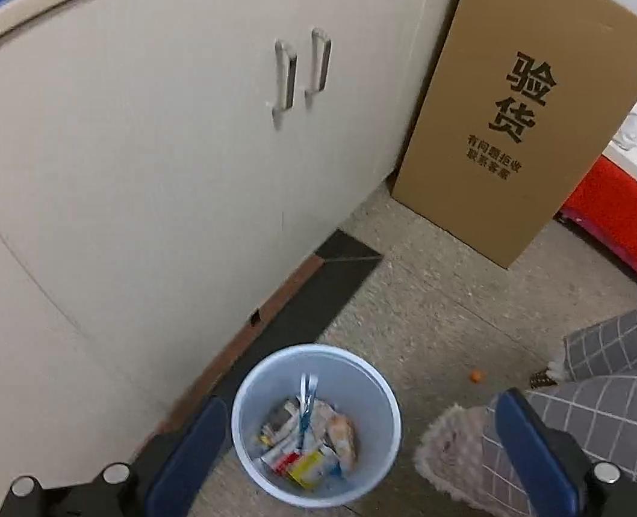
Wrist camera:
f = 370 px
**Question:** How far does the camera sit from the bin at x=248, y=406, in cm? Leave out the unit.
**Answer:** 54.7

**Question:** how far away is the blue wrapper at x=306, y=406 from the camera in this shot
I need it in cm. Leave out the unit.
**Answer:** 68.4

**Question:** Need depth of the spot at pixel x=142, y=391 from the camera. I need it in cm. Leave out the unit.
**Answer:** 53.0

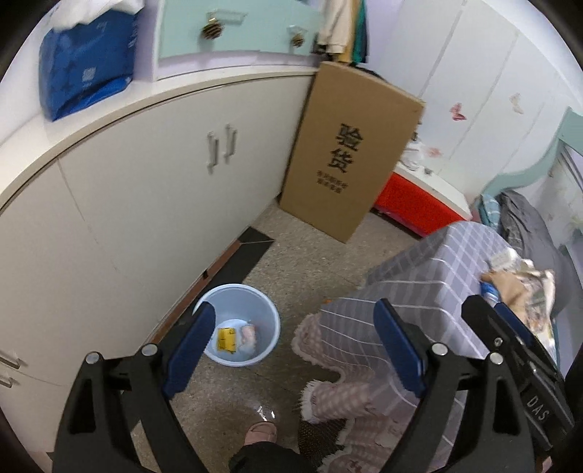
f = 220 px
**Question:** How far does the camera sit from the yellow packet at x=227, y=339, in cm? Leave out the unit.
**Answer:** 73.5

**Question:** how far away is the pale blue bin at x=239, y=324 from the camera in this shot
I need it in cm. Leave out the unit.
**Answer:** 79.9

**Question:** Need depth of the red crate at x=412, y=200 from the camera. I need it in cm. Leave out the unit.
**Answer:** 122.3

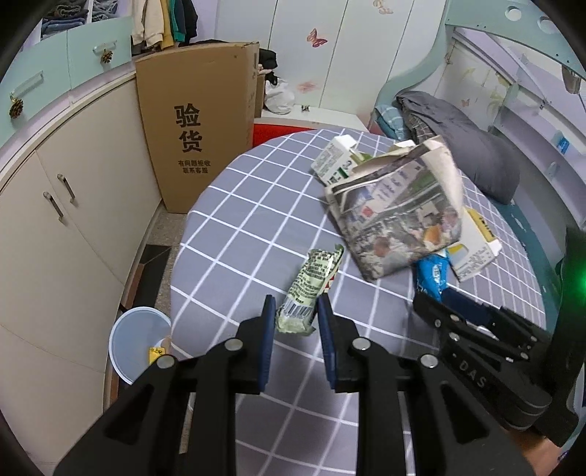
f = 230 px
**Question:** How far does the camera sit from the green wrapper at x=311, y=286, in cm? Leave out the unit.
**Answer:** 13.3

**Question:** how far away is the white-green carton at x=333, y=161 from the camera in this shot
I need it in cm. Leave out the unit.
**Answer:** 23.9

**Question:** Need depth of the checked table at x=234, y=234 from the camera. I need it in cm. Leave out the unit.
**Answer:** 19.5

